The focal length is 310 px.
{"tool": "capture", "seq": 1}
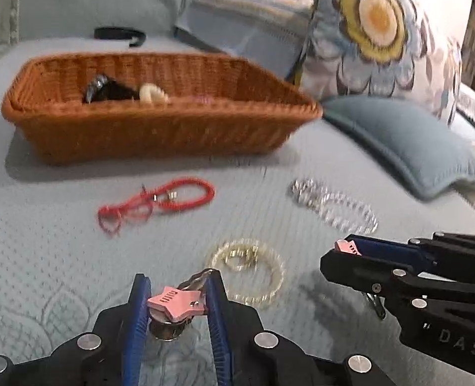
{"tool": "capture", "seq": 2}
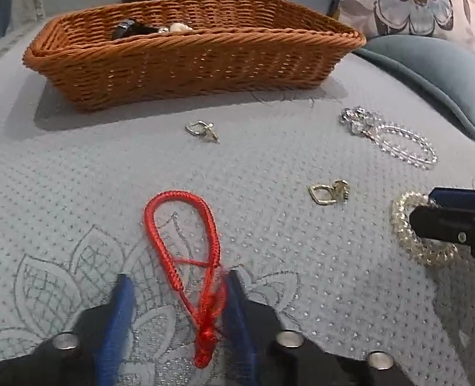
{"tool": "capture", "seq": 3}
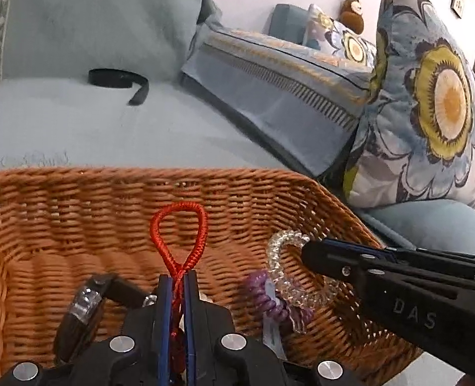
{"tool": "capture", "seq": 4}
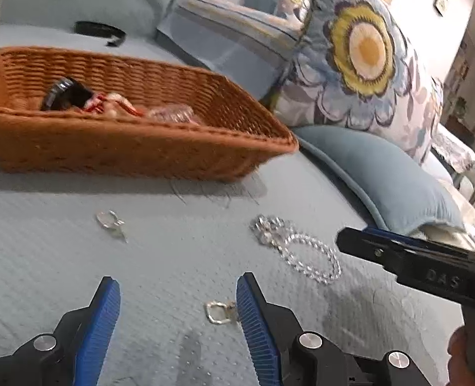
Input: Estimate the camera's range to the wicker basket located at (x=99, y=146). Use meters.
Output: Somewhere near 0.200 m.
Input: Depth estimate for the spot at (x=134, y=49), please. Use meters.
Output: The camera is 0.762 m from the spot at (x=134, y=49).
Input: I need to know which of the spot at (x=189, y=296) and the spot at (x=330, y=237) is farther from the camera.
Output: The spot at (x=330, y=237).
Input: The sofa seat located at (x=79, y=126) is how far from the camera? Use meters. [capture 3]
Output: Looks like 0.441 m.
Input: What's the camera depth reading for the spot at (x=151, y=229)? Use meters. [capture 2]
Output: It's roughly 0.139 m from the lens.
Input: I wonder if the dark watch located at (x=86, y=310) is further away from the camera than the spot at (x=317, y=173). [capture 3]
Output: No
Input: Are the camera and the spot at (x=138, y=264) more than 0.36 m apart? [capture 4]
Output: No
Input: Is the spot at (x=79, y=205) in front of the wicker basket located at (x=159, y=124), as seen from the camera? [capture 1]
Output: Yes
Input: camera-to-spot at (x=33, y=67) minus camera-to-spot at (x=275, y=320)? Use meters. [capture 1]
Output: The spot at (x=33, y=67) sits 0.097 m further back.
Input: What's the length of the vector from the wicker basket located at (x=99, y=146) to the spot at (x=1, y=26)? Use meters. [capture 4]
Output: Close to 0.961 m.
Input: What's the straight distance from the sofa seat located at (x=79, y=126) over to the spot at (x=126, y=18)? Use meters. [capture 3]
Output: Roughly 0.640 m in a straight line.
